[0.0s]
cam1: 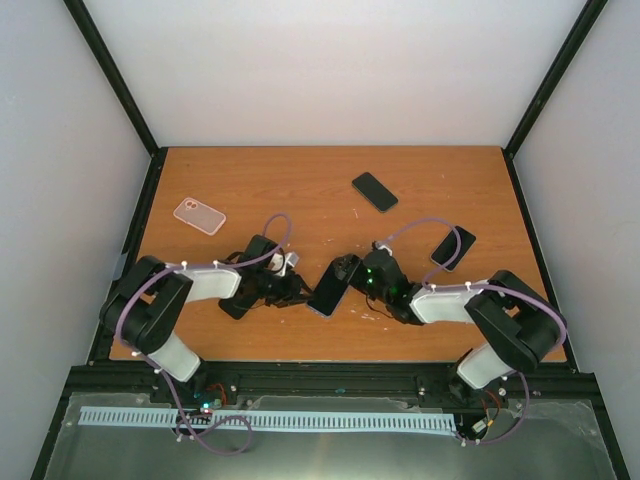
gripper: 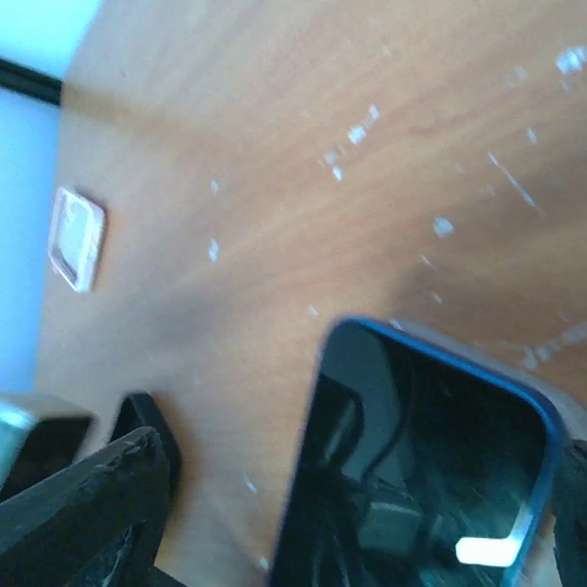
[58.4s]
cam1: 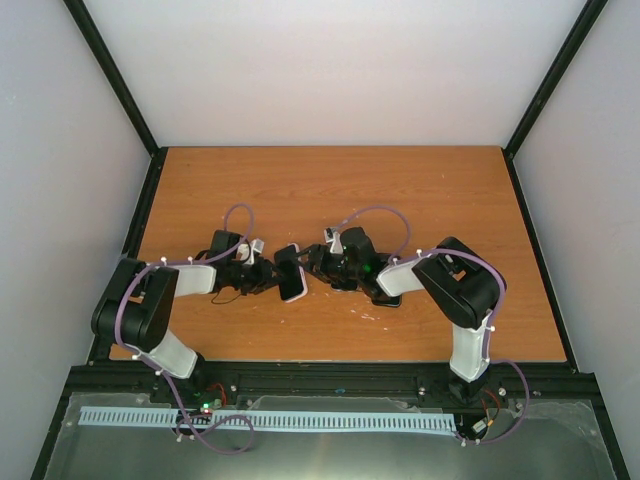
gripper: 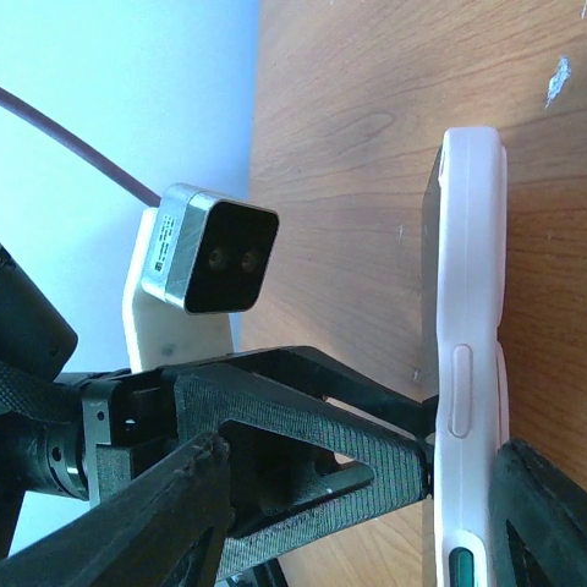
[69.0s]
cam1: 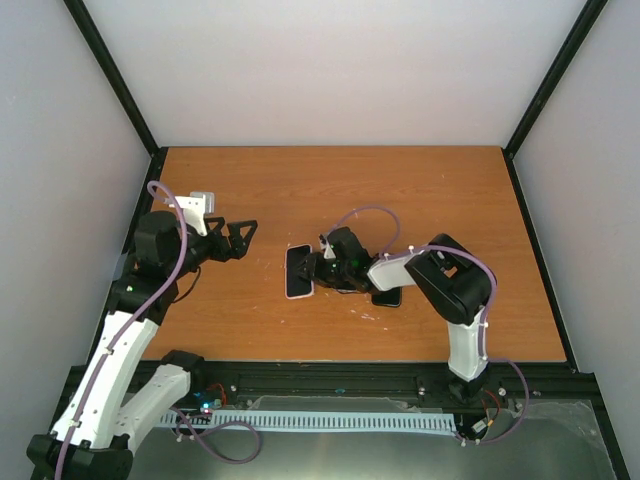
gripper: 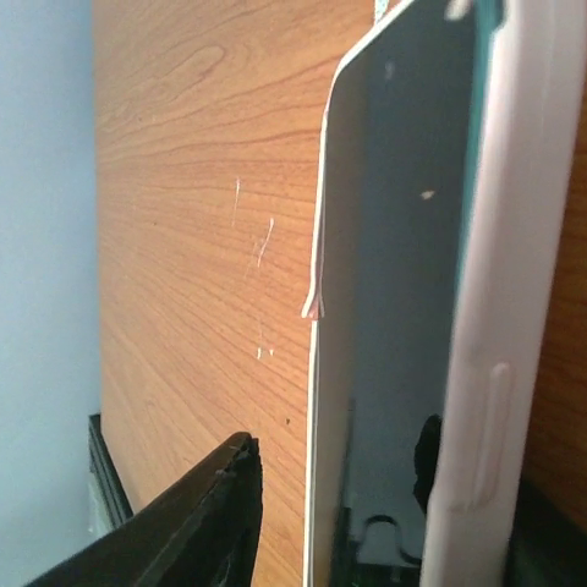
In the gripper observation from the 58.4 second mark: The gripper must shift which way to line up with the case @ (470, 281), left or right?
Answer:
Right.
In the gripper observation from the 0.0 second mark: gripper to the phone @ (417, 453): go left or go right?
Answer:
Right.
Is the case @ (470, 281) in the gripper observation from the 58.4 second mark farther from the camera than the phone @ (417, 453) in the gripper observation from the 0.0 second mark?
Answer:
No.
